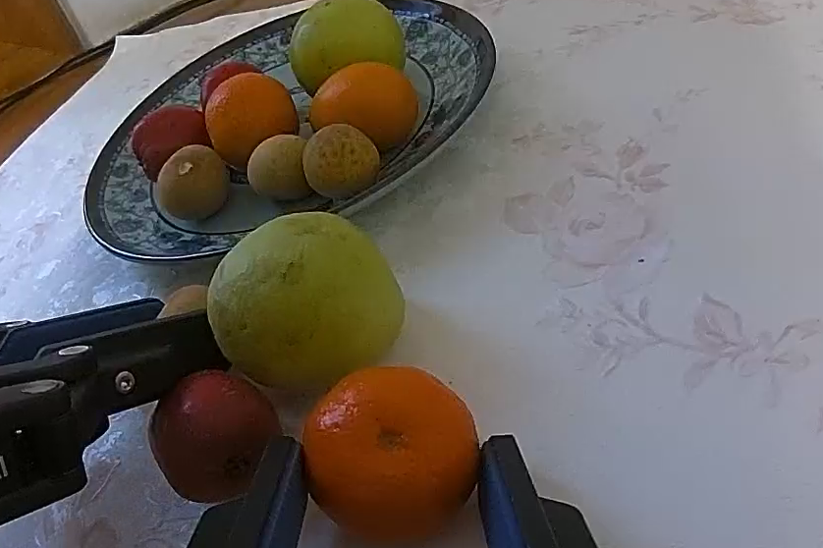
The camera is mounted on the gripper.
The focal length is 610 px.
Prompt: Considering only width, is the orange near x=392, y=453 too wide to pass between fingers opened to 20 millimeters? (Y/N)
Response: Y

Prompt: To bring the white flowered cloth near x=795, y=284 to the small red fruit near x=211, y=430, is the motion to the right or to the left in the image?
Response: left

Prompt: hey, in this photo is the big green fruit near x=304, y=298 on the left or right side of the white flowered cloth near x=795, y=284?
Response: left

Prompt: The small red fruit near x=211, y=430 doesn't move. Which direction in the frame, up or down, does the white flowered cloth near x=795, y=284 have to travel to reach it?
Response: down

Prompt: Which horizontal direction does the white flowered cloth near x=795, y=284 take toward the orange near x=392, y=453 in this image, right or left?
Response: left

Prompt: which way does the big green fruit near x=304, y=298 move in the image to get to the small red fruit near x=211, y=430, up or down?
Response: down

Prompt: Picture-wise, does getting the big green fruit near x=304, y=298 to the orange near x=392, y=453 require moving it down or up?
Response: down

